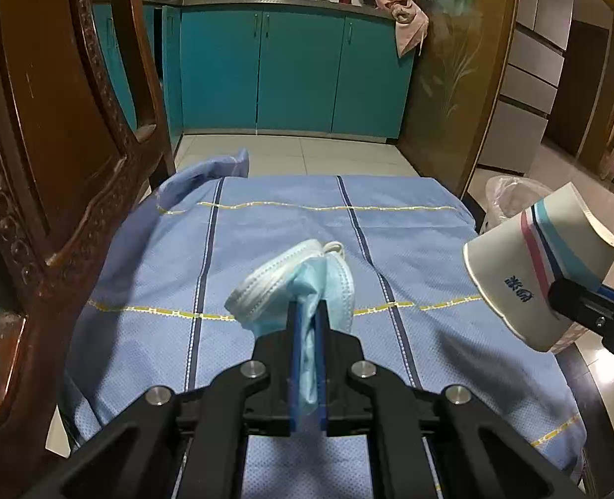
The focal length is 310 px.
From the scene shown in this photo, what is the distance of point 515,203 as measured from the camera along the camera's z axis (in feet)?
1.325

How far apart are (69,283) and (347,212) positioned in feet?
0.980

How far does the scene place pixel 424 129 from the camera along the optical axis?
54.94 inches

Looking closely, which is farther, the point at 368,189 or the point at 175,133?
the point at 175,133

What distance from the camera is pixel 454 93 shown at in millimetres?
1102

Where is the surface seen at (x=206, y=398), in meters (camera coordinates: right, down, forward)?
(-0.024, 0.036, 0.064)

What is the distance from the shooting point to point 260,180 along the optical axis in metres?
0.406

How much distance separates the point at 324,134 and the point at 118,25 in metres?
1.528

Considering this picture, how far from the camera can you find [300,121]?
5.201 feet

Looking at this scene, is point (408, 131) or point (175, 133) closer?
point (175, 133)

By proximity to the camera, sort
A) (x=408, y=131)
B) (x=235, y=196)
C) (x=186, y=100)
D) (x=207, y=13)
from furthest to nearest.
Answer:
(x=408, y=131), (x=186, y=100), (x=207, y=13), (x=235, y=196)

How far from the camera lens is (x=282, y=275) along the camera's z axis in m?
0.130

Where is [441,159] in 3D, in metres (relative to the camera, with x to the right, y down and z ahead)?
(0.625, -0.411, 1.273)

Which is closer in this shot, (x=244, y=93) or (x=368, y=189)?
(x=368, y=189)

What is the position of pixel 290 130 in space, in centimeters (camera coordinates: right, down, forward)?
(-9.2, -66.8, 162.2)

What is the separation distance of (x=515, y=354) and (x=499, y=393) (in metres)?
0.048

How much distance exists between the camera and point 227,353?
0.703 ft

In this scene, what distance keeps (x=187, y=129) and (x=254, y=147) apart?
438 mm

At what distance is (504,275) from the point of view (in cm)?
14.6

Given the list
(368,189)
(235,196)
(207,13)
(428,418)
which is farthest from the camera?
(207,13)

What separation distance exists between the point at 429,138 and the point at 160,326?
1.492 m

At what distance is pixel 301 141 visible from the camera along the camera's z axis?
161.2cm

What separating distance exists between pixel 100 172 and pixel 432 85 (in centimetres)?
153.8
